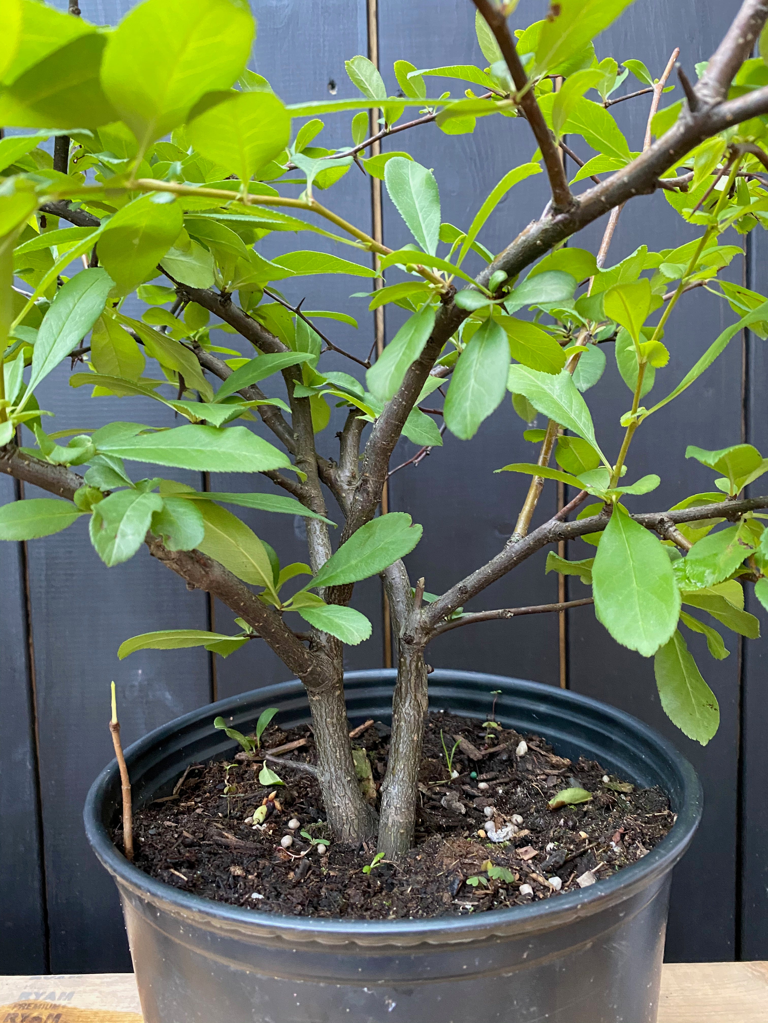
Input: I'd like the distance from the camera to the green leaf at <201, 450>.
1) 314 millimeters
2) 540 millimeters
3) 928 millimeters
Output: 1
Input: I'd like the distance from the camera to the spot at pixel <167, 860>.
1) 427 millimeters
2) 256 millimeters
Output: 1
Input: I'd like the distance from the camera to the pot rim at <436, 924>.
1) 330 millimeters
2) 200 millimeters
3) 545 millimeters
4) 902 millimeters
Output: 1
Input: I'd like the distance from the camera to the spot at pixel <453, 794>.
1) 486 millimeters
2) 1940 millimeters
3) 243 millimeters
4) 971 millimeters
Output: 1
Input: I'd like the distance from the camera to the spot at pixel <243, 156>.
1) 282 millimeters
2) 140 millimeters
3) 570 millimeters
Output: 1
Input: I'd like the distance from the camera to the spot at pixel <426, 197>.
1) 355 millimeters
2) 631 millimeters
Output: 1
